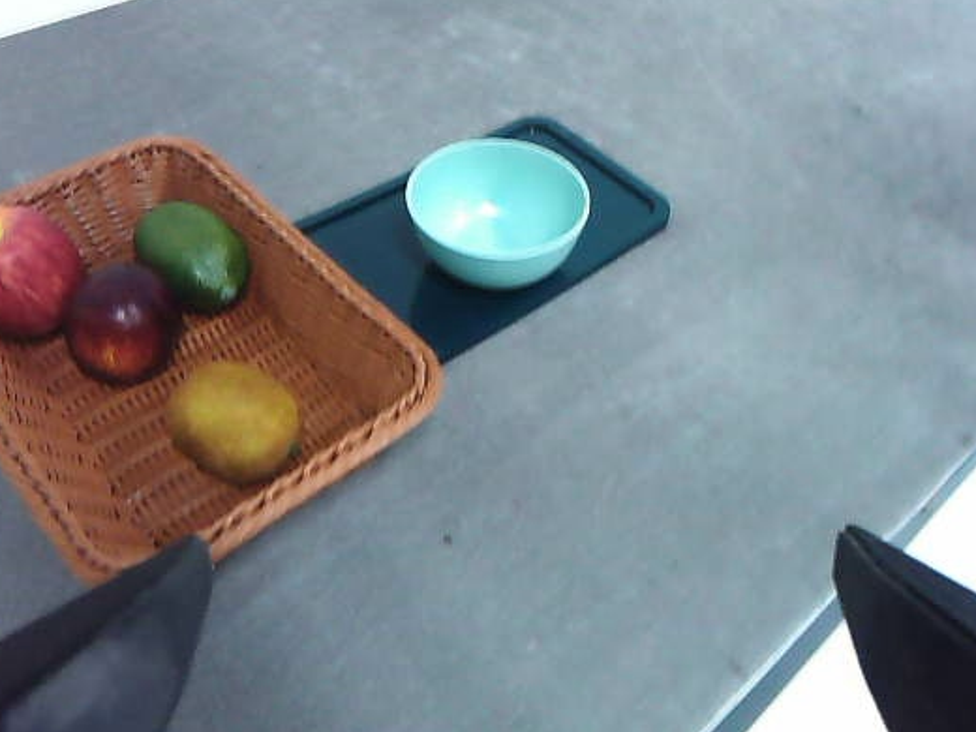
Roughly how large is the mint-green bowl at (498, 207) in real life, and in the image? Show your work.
Actual span: about 11.8 cm
Opposite edges: (410, 213), (588, 213)
Span in the image = 588 - 410 = 178 px
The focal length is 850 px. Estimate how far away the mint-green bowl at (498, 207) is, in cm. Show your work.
Distance = focal length * actual span / span in the image = 850 * 11.8 / 178 = 56.3 cm
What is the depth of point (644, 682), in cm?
41.1
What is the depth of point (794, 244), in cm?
62.9
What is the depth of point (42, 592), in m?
0.42
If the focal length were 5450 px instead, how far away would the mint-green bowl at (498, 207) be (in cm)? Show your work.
Distance = focal length * actual span / span in the image = 5450 * 11.8 / 178 = 361.3 cm
